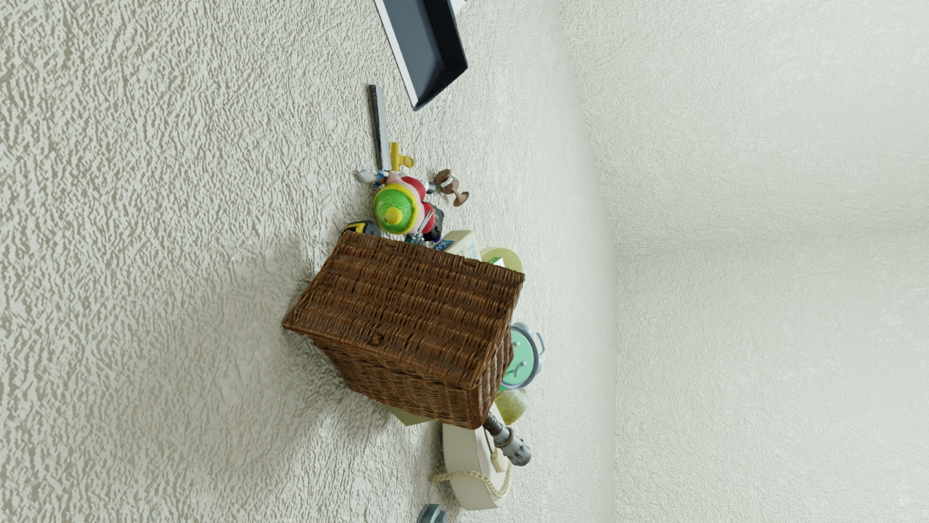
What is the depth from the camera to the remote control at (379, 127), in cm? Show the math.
Edge pixels: (376, 85), (384, 171)
Real span across the line of sight ≈ 13.7 cm
Apparent span = √((384 - 376)² + (171 - 85)²) = 86 px
Focal length ≈ 670 px
Depth = focal length × real span / apparent span = 670 × 13.7 / 86 = 106.7 cm
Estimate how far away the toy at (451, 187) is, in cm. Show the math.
Edge pixels: (438, 172), (463, 203)
Real span across the line of sight ≈ 7.7 cm
Apparent span = √((463 - 438)² + (203 - 172)²) = 40 px
Depth = focal length × real span / apparent span = 670 × 7.7 / 40 = 129.0 cm
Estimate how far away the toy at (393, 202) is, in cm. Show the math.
Edge pixels: (357, 172), (440, 234)
Real span across the line of sight ≈ 15.8 cm
Apparent span = √((440 - 357)² + (234 - 172)²) = 104 px
Depth = focal length × real span / apparent span = 670 × 15.8 / 104 = 101.8 cm
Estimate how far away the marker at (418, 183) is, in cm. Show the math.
Edge pixels: (401, 179), (435, 188)
Real span across the line of sight ≈ 6.1 cm
Apparent span = √((435 - 401)² + (188 - 179)²) = 35 px
Depth = focal length × real span / apparent span = 670 × 6.1 / 35 = 116.8 cm
